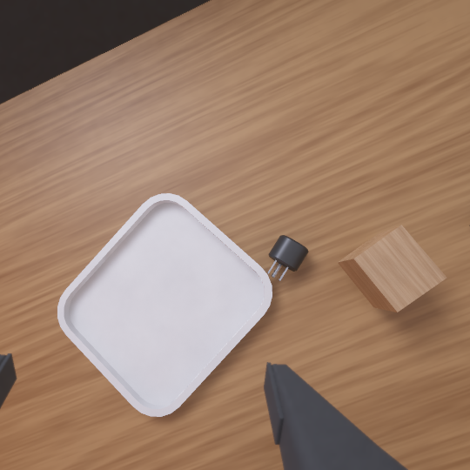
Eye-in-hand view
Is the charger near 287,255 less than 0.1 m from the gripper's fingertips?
no
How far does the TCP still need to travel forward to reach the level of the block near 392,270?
0.221 m
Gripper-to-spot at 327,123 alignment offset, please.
0.151 m right, 0.005 m up
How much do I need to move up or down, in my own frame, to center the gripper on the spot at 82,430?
0.291 m down
